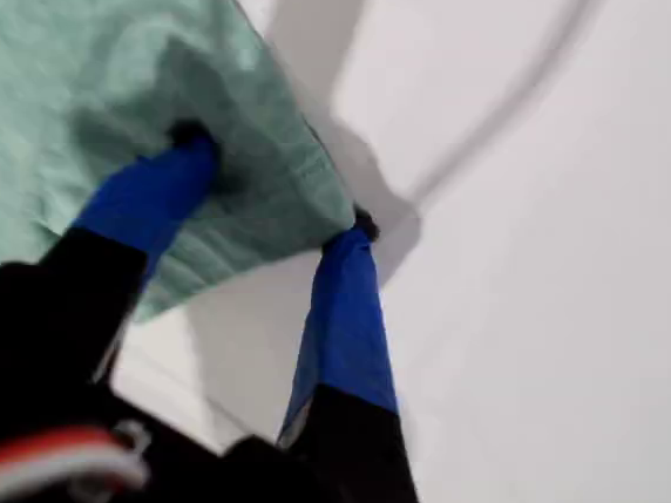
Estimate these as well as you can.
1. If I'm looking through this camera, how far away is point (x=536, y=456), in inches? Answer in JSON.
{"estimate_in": 8.5}
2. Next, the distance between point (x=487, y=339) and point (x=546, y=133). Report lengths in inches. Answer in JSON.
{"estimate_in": 2.9}
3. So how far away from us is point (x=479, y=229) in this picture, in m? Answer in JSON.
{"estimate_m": 0.173}
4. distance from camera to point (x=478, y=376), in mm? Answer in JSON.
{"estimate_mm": 203}
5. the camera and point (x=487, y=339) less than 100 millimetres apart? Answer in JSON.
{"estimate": false}
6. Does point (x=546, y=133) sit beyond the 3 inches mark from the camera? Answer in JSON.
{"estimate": true}
